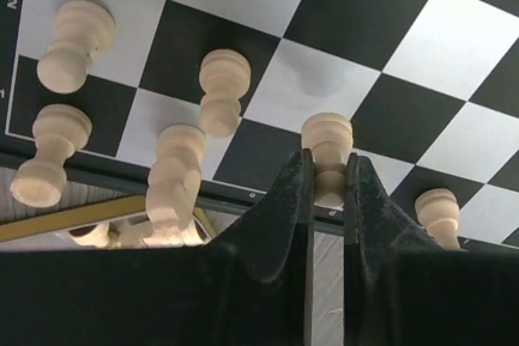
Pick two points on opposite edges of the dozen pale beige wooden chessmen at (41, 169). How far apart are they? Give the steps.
Physical span ≈ 3.3 cm
Edge pixels: (25, 204), (72, 107)
Apparent span = √((72 - 25)² + (204 - 107)²) = 108 px
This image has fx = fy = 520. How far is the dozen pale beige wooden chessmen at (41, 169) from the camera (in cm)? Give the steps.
Depth = focal length · physical span / apparent span = 520 · 3.3 / 108 = 15.9 cm
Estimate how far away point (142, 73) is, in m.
0.164
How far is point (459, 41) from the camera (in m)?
0.168
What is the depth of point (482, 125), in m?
0.195
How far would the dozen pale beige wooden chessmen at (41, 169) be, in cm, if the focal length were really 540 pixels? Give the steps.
Depth = focal length · physical span / apparent span = 540 · 3.3 / 108 = 16.5 cm
